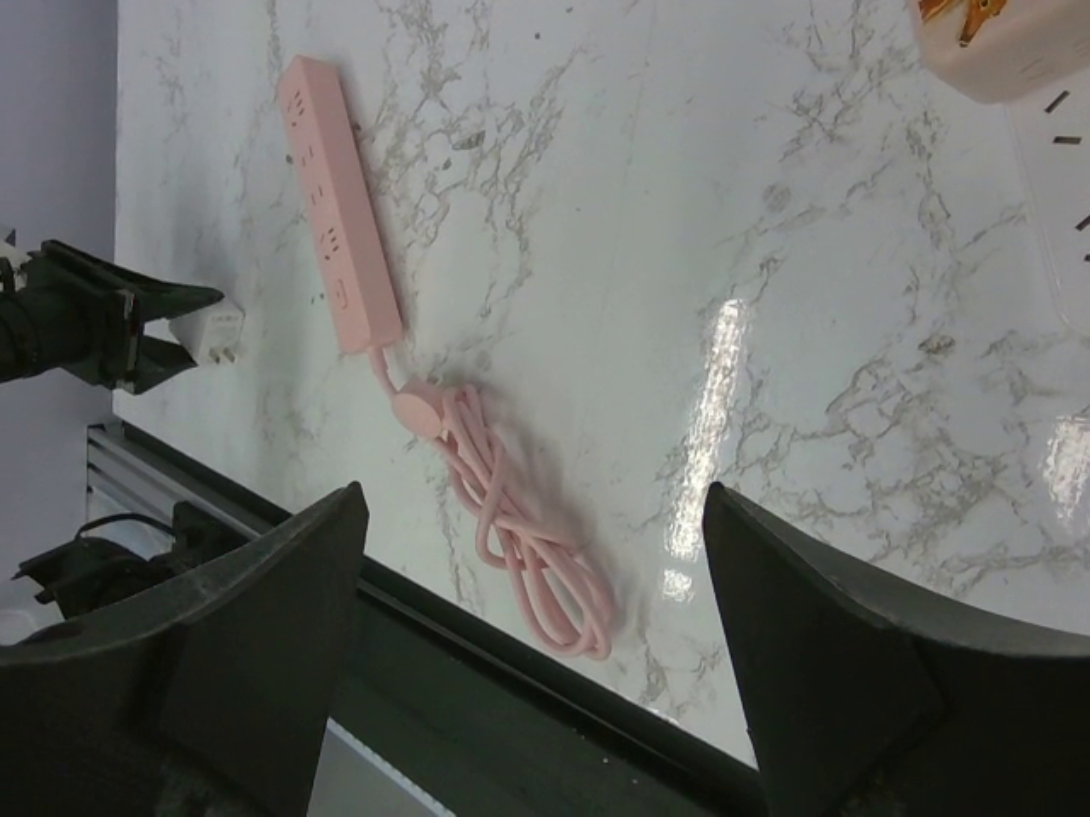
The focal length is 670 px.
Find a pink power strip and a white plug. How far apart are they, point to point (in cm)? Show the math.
Pink power strip: at (312, 97), depth ≈ 43.8 cm
White plug: at (210, 332), depth ≈ 55.3 cm
Offset across the image ≈ 18.9 cm
Depth offset = 55.3 − 43.8 = 11.5 cm
Distance = √(offset across the image² + depth offset²) = √(18.9² + 11.5²) = 22.1 cm
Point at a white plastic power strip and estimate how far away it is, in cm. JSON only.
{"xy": [1049, 119], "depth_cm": 22.6}
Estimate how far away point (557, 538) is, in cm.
36.9
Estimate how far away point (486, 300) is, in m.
0.412
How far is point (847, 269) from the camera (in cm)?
29.4
